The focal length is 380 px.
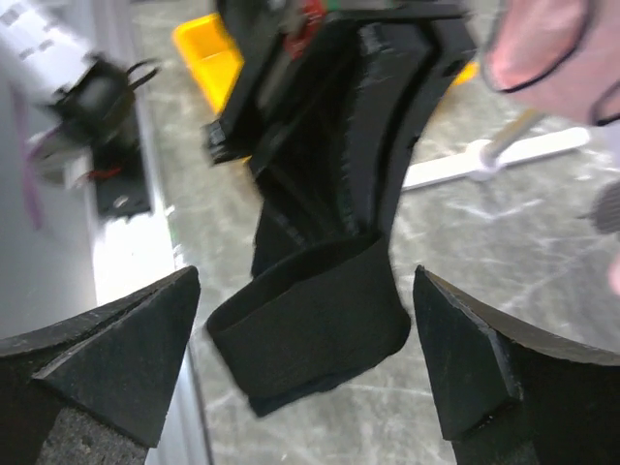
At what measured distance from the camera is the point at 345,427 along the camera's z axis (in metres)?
0.445

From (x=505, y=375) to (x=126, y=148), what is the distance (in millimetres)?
522

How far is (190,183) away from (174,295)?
41.7 cm

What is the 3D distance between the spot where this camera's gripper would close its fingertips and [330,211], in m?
0.033

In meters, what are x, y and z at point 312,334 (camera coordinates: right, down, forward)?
(-0.002, 0.035, 0.130)

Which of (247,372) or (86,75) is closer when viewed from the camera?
(247,372)

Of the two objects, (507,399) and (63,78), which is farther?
(63,78)

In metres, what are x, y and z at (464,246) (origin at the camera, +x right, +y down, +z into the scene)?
(0.208, 0.023, 0.537)

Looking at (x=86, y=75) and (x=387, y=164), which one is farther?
(x=86, y=75)

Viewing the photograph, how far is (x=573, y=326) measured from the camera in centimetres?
52.1

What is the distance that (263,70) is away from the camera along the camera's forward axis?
127 millimetres

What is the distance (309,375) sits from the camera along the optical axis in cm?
13.6

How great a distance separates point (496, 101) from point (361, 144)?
59.8cm

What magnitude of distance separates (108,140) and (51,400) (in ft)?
1.340

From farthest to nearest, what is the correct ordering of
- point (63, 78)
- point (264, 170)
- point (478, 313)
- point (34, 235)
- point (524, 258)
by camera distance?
point (524, 258)
point (34, 235)
point (63, 78)
point (264, 170)
point (478, 313)

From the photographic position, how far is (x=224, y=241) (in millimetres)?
495

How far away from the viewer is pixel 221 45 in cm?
56.8

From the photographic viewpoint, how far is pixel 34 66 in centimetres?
33.8

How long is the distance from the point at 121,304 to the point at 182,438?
1.285ft

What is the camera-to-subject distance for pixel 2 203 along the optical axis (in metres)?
0.469

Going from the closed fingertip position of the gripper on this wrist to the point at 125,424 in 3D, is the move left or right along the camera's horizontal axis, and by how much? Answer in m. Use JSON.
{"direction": "left", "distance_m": 0.043}

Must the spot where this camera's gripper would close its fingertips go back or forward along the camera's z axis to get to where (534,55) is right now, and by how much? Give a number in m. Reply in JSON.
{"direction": "forward", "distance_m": 0.199}

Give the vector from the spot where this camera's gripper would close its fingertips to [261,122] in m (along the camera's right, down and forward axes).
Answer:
(-0.019, -0.065, 0.015)

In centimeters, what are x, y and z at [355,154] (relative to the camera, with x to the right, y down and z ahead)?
(1.3, -2.6, 13.1)

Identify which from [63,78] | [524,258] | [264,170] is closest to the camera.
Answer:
[264,170]

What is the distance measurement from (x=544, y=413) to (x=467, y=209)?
0.531 meters

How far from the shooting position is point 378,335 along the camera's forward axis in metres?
0.136
